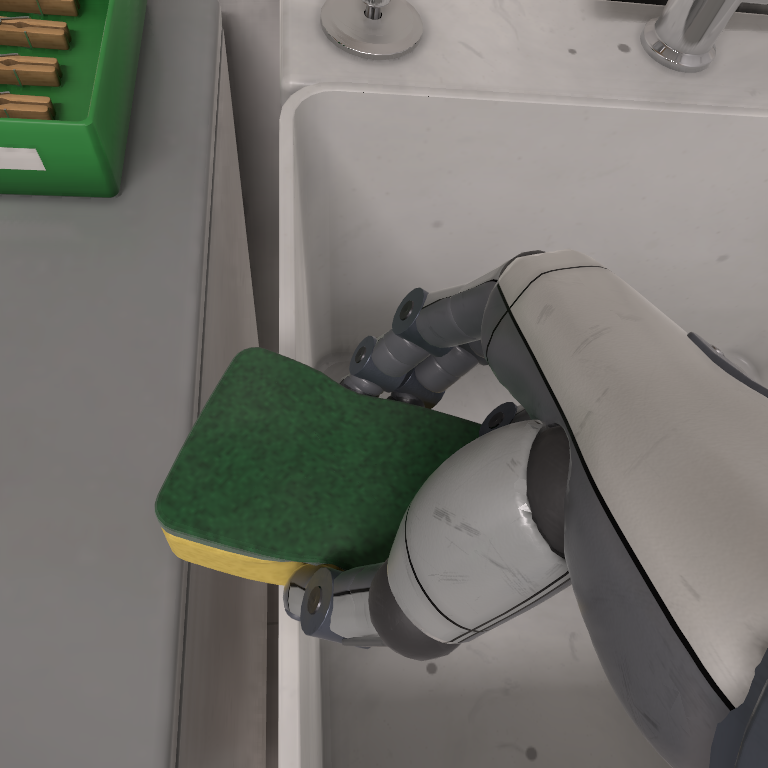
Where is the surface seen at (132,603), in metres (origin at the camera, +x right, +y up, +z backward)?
(-0.101, -0.088, -0.245)

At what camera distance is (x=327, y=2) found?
399 millimetres

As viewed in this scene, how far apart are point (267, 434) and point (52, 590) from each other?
0.133 meters

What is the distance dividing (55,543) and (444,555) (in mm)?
209

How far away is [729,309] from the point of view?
62.8 centimetres

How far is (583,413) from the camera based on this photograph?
94 millimetres

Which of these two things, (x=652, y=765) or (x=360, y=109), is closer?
(x=360, y=109)

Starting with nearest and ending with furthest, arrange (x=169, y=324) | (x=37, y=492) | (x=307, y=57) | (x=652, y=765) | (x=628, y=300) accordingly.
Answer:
(x=628, y=300) → (x=37, y=492) → (x=169, y=324) → (x=307, y=57) → (x=652, y=765)

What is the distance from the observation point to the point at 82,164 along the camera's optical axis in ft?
0.999

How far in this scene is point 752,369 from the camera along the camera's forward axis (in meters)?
0.703

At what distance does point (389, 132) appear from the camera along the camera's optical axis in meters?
0.404

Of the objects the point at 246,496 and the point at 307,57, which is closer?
the point at 246,496

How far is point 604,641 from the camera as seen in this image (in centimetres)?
8.2

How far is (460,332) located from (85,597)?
0.622 ft

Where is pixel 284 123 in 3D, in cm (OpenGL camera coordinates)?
(-5.8, 15.2, -35.5)

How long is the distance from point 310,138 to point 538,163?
0.538ft

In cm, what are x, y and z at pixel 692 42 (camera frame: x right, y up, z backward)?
(20.8, 23.0, -41.1)

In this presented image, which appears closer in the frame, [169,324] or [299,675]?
[299,675]

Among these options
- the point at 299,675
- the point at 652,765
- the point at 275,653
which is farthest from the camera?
the point at 275,653

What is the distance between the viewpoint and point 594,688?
1.757ft

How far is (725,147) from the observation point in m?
0.438

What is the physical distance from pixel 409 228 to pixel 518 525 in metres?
0.416

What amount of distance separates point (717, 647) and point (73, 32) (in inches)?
17.89
